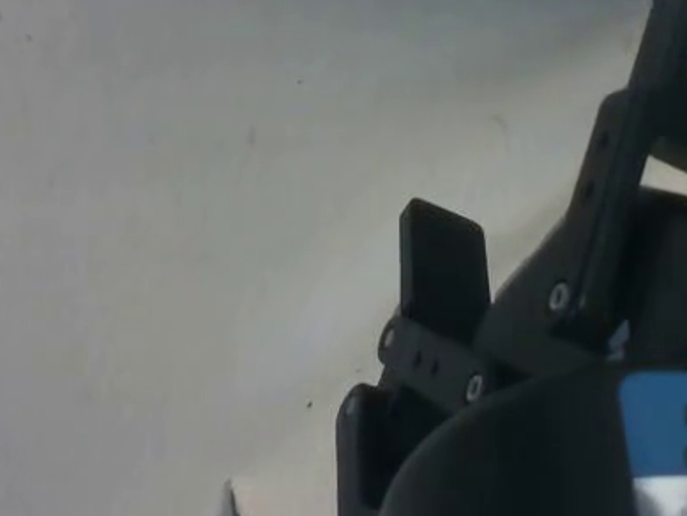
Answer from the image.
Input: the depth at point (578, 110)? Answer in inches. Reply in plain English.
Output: The z-distance from the camera to point (578, 110) is 22.1 in.
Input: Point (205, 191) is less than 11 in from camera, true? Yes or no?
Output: no
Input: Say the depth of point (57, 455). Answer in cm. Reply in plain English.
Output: From the lens, point (57, 455) is about 61.7 cm away.
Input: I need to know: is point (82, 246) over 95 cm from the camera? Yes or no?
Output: no
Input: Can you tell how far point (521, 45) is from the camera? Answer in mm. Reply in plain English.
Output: The range from the camera to point (521, 45) is 543 mm.
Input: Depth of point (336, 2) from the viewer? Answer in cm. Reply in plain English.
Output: Point (336, 2) sits 52.3 cm from the camera.
